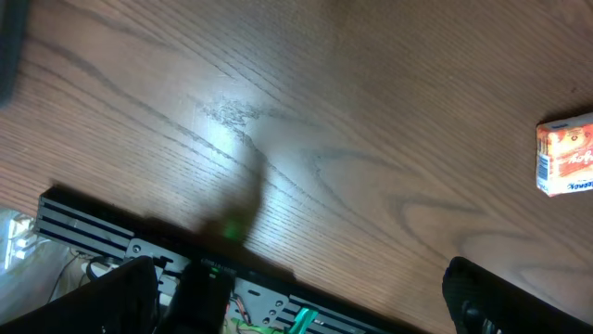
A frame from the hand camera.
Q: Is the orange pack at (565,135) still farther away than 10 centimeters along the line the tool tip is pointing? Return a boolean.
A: true
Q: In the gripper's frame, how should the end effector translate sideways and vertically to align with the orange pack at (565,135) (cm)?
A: You'd move 24.8 centimeters to the right and 2.3 centimeters down.
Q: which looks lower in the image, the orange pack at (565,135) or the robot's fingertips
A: In the image, the robot's fingertips appear lower than the orange pack at (565,135).
